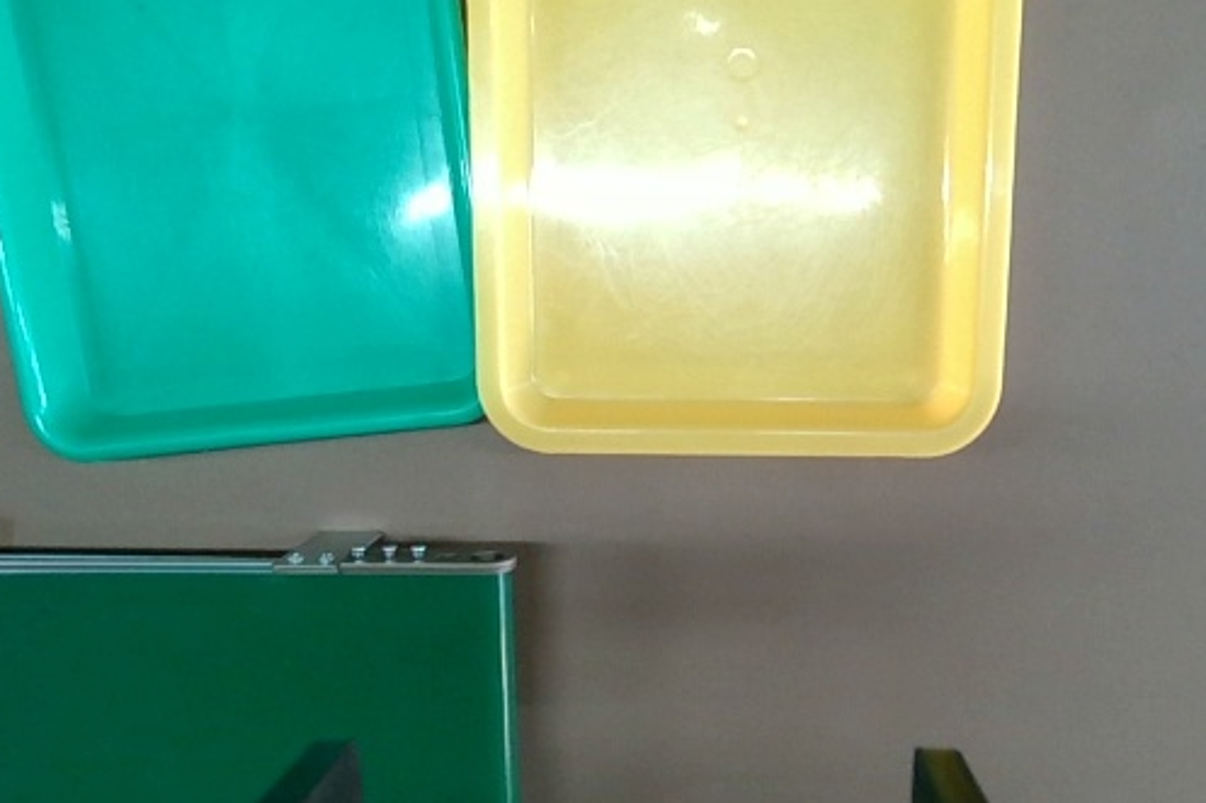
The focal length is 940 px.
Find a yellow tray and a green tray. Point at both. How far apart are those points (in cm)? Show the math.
Yellow tray: pixel (746, 47), depth ≈ 47.4 cm
Green tray: pixel (202, 35), depth ≈ 47.5 cm
Gap in the image plane ≈ 27.7 cm
Depth gap = 47.5 - 47.4 = 0.1 cm
Total distance = sqrt(gap in the image plane^2 + depth gap^2) = sqrt(27.7^2 + 0.1^2) = 27.7 cm
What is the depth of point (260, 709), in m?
0.46
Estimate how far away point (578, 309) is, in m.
0.49
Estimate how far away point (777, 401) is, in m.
0.50
